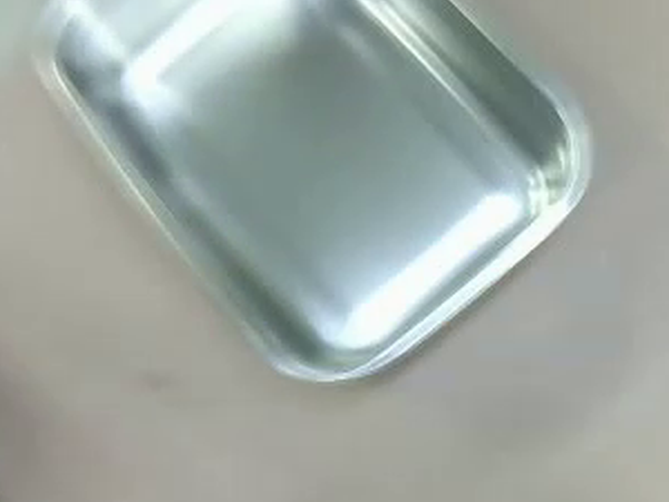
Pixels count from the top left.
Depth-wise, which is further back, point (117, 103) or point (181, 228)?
point (117, 103)
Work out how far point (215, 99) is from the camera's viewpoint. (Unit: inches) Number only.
13.0
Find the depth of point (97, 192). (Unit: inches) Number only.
13.2
